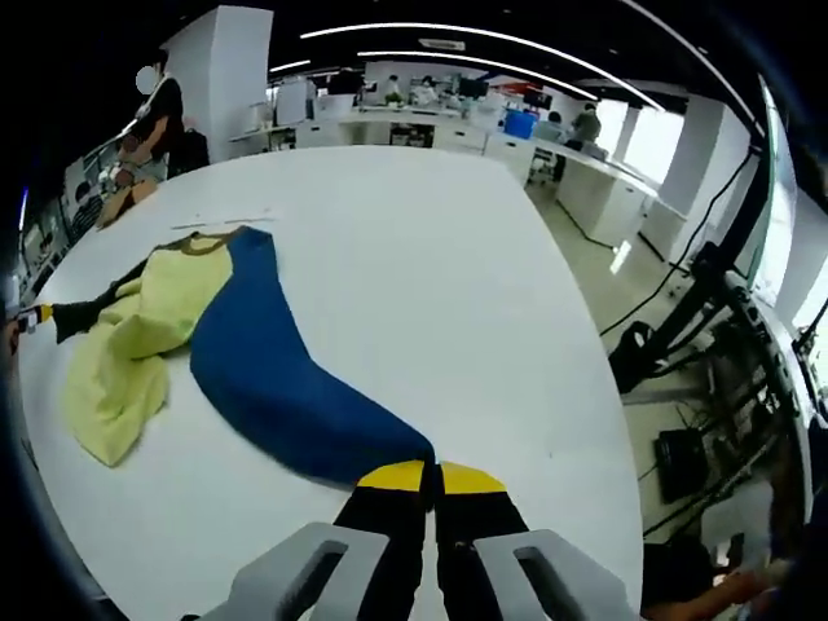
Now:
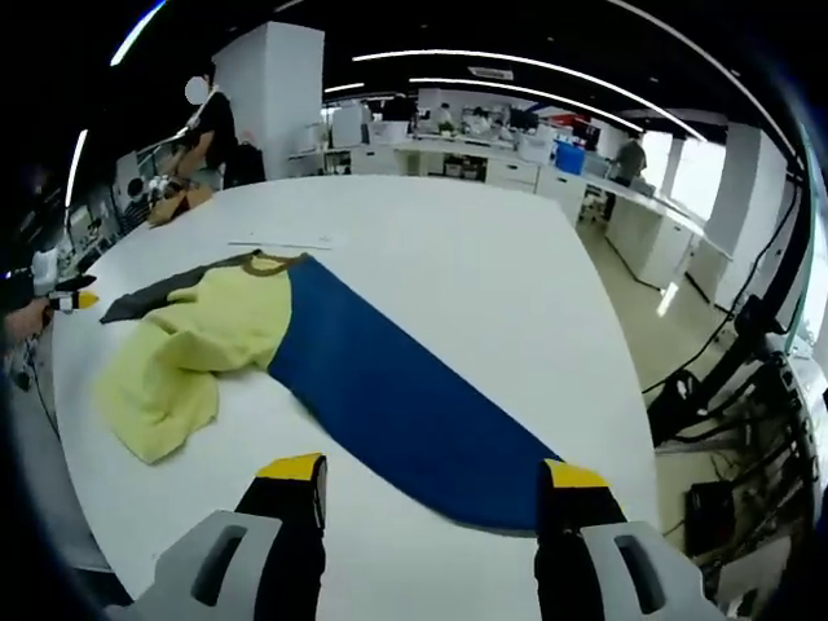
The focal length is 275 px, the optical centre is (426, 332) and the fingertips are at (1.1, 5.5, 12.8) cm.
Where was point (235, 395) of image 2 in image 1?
[182, 374]
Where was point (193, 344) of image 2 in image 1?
[140, 329]
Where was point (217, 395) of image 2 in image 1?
[166, 377]
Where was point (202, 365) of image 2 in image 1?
[150, 349]
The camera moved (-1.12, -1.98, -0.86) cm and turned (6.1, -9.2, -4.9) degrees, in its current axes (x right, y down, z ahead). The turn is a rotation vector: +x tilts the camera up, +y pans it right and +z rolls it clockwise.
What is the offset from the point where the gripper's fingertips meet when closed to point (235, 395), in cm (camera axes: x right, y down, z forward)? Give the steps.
Same point in image 1: (182, 374)
Lens distortion: too large to triangulate
Depth ≈ 20.6 cm
Right of the camera ≈ -17.8 cm
Down from the camera ≈ 5.9 cm
Offset = (right, down, depth) - fingertips = (-17.8, 5.9, 20.6) - (1.1, 5.5, 12.8) = (-18.9, 0.4, 7.8) cm
Between the fingers? no
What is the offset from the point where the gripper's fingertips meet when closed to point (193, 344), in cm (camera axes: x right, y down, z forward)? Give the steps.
Same point in image 1: (140, 329)
Lens distortion: too large to triangulate
Depth ≈ 19.6 cm
Right of the camera ≈ -22.8 cm
Down from the camera ≈ 1.2 cm
Offset = (right, down, depth) - fingertips = (-22.8, 1.2, 19.6) - (1.1, 5.5, 12.8) = (-23.9, -4.3, 6.8) cm
Between the fingers? no
